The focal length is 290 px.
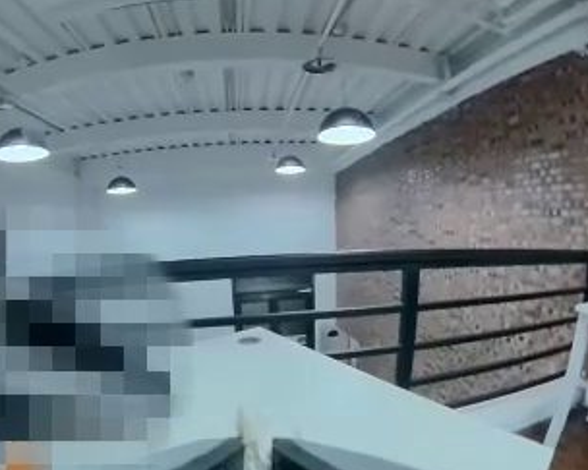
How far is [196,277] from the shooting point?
0.977m

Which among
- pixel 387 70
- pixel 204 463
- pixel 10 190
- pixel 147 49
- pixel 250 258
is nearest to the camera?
pixel 204 463

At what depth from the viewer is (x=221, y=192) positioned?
19.077ft

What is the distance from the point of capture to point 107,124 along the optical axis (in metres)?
3.945

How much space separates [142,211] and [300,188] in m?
3.251

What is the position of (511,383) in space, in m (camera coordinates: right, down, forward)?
(1.899, 1.163, 2.011)

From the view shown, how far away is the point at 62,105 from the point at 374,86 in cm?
396.6

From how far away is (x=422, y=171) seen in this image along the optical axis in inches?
139.05

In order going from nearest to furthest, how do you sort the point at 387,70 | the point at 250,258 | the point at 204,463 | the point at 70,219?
the point at 204,463, the point at 250,258, the point at 387,70, the point at 70,219

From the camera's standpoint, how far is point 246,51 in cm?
249.1

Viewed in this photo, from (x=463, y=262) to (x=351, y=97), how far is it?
353.2 cm

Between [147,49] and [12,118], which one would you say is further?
[12,118]

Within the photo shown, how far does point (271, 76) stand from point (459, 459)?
3.861 meters

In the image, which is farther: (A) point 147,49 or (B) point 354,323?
(B) point 354,323

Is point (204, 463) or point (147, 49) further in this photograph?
point (147, 49)

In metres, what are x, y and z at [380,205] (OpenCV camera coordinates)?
(1.333, -0.469, 4.584)

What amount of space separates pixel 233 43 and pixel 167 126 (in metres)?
2.144

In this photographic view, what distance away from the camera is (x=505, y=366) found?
1257 millimetres

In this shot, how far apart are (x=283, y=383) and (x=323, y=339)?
5.603 metres

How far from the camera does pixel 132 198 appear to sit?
540.0 centimetres

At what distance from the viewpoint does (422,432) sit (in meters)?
0.362

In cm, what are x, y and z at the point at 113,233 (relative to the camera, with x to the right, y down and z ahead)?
(-355.6, -15.2, 522.7)

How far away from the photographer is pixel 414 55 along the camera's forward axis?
283.5cm
